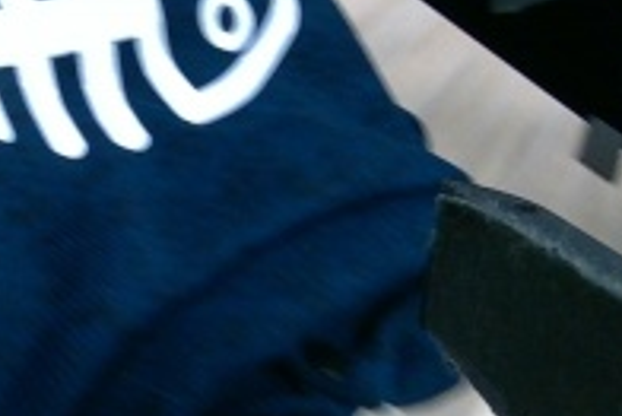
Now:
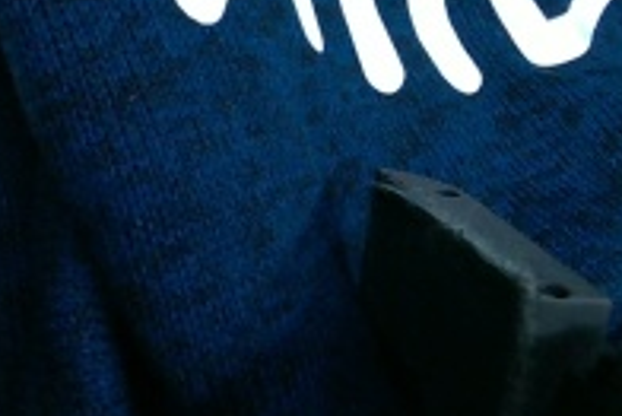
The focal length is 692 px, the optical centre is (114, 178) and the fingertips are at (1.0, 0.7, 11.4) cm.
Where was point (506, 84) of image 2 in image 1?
[168, 139]
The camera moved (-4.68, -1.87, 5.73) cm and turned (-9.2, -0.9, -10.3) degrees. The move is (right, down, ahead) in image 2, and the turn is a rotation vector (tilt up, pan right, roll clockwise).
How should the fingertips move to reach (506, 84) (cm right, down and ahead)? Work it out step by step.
Same point in image 1: (168, 139)
Lens distortion: small
Without the rotation = (168, 139) rotated by (9.2, 0.9, 10.3) degrees = (197, 38)
Parallax in x = 197 - 506 = -309 px
Pixels from centre = 197 - 114 = 83 px
Depth = (focal length * move right - pixels from centre * move ahead) / parallax = (692 * (-4.68) - 83 * 5.73) / (-309) = (-3238.56 - 475.59) / (-309) = -3714.15 / (-309) = 12.0 cm
Right of the camera = (x - centre x) * depth / focal length = (506 - 114) * 12.0 / 692 = 6.8 cm
Down from the camera = (y - centre y) * depth / focal length = (84 - 178) * 12.0 / 692 = -1.6 cm
From the fingertips = (right, down, depth) - fingertips = (6.8, -1.6, 12.0) - (1.0, 0.7, 11.4) = (5.8, -2.3, 0.6) cm
If I closed now, would that point be between the fingertips? no
